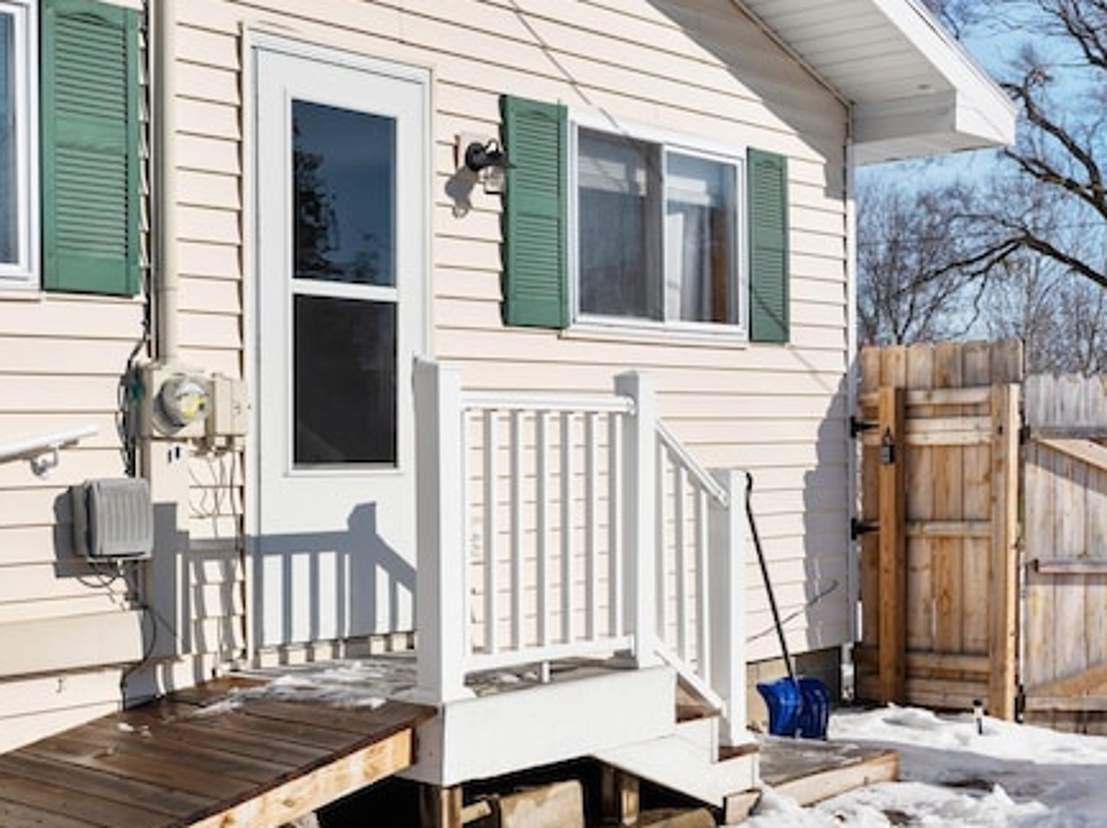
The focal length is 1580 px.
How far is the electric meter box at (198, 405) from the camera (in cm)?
503.1
